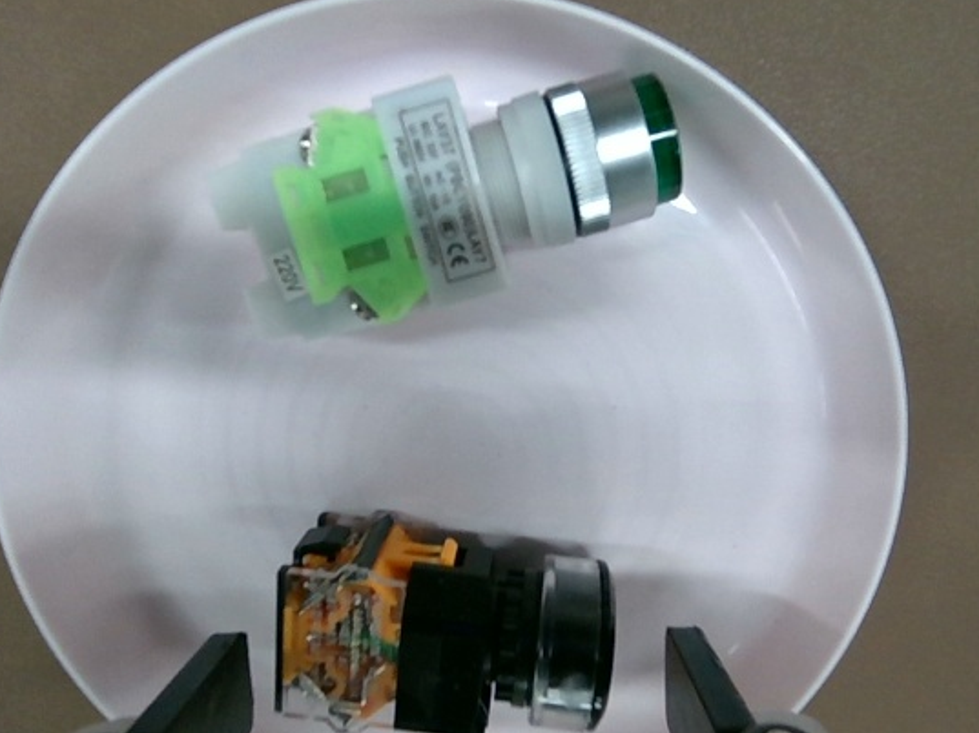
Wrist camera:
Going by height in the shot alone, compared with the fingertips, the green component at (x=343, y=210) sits higher.
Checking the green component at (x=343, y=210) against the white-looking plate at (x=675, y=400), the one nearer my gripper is the white-looking plate.
